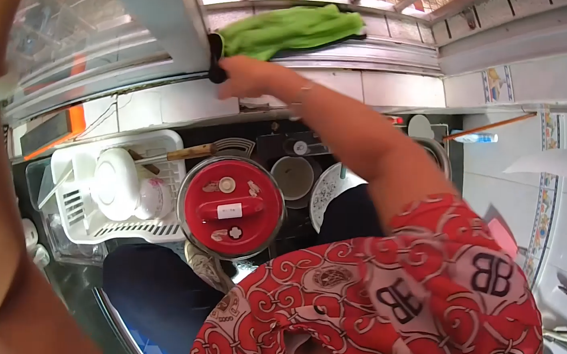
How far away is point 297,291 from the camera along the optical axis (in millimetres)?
281

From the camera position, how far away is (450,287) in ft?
0.454

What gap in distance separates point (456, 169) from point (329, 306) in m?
0.895

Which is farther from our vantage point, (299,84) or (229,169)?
(229,169)

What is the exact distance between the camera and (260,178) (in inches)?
16.14

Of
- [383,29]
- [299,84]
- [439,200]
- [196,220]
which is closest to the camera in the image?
[439,200]

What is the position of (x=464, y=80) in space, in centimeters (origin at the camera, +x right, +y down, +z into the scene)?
(40.2, -20.9, 40.6)

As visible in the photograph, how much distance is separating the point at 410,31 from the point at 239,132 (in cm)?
113.1

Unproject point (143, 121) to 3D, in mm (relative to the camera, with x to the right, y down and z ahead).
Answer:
(-257, -98, 390)

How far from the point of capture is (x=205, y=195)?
39.5 cm

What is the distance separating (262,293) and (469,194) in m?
0.959

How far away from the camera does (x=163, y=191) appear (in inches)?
23.20

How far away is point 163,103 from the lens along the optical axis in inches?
15.49

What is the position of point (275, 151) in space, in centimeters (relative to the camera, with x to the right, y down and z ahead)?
(-2.3, -7.3, 71.0)

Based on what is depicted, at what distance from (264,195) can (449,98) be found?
0.491m

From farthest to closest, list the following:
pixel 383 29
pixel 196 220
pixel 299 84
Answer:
pixel 383 29, pixel 196 220, pixel 299 84

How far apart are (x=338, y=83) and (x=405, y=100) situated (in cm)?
16.6

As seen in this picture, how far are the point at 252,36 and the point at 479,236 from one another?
43.7 centimetres

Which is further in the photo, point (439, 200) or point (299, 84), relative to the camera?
point (299, 84)

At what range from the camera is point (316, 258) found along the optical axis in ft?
1.095

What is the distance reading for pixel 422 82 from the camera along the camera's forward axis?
475mm

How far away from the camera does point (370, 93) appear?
1.507 ft
